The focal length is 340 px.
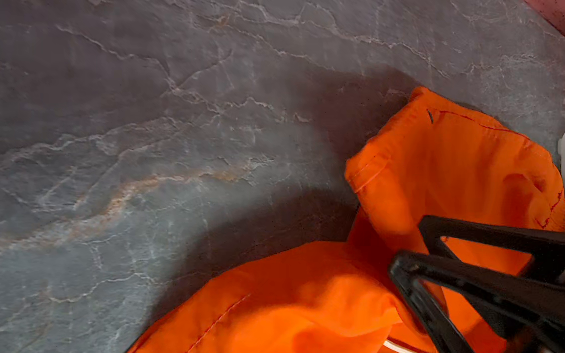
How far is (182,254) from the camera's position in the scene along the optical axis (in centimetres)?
18.8

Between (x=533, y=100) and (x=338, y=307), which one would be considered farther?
(x=533, y=100)

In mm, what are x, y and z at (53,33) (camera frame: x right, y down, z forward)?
(-110, -63, 171)

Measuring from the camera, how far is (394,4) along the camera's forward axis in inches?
11.77

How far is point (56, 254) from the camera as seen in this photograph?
0.523 ft

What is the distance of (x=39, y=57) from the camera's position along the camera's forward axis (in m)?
0.17

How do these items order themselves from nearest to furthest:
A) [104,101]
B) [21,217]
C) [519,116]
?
[21,217]
[104,101]
[519,116]

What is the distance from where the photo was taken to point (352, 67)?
268mm

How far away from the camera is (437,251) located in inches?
7.75

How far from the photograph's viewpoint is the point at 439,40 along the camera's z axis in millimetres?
326

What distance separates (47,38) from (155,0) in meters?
0.06

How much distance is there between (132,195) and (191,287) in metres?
0.06

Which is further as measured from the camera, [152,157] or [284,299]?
[152,157]

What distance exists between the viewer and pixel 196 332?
0.16 m

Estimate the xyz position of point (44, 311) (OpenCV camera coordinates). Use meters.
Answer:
(-0.111, 0.059, 0.154)

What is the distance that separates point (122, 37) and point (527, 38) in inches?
17.54

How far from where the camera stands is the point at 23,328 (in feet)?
0.49

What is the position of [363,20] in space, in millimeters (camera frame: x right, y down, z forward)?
(64, -114, 278)

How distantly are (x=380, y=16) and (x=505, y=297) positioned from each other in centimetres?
22.9

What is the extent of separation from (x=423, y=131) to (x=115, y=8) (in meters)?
0.21

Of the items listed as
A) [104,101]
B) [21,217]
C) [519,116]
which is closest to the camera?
[21,217]

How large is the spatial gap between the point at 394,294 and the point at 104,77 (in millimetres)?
184

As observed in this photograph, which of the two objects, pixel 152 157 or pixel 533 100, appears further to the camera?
pixel 533 100
